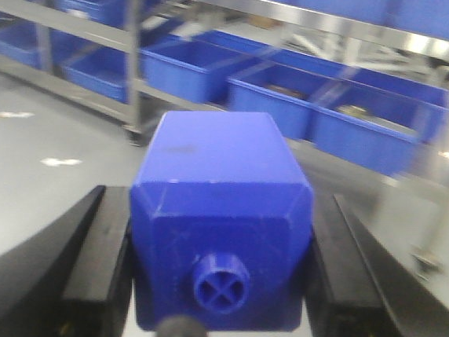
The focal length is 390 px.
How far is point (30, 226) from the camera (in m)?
1.487
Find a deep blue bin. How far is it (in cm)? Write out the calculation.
Position in the image: (221, 195)
Edge pixels: (131, 220), (310, 222)
Size in pixels = sqrt((310 - 131)**2 + (222 - 220)**2) = 179 px
Real size ~ 4.3 cm
Distance = focal length * real size / size in pixels = 390 * 4.3 / 179 = 9.4 cm
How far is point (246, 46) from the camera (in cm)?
228.9
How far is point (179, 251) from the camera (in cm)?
9.0
